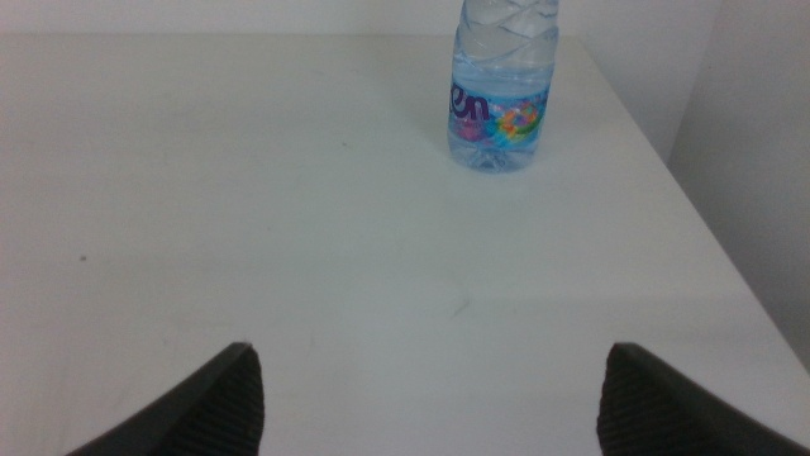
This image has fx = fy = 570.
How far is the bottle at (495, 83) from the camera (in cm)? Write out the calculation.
Actual size ≈ 6.0 cm
Edge pixels: (452, 80), (548, 88)
Size in the image = √((548 − 452)² + (88 − 80)²) = 96 px
Depth = focal length × actual size ÷ size in the image = 570 × 6.0 ÷ 96 = 35.6 cm
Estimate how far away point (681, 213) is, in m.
0.368
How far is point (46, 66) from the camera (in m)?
0.520
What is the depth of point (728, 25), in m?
0.563
